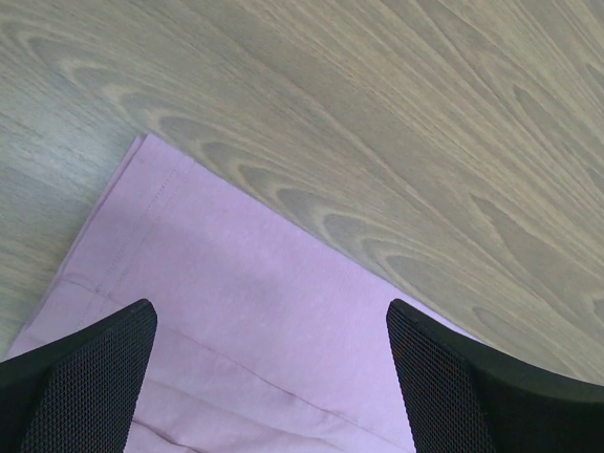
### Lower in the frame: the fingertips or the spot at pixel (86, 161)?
the fingertips

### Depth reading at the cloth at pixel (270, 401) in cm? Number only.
25.9

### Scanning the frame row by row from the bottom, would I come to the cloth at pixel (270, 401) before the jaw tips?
yes

